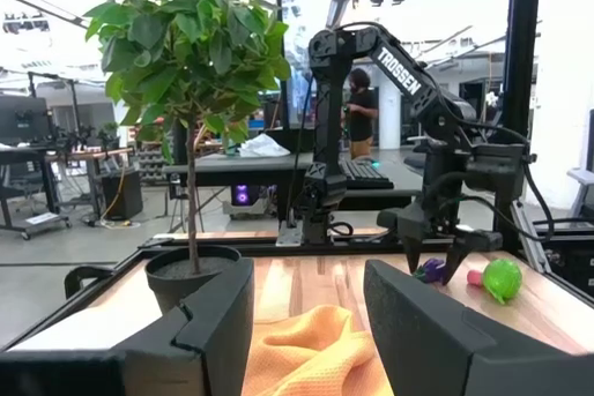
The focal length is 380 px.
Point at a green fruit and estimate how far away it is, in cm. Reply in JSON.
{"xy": [502, 274], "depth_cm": 55.3}
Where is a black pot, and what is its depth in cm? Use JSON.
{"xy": [171, 290], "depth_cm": 46.3}
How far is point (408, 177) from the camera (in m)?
1.28
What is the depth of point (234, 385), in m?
0.08
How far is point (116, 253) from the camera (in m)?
3.16
